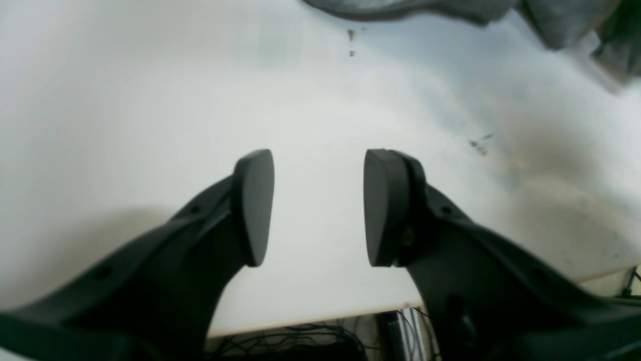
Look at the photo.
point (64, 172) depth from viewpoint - 186 mm
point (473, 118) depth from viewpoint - 202 mm
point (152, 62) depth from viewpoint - 207 mm
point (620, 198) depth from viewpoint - 192 mm
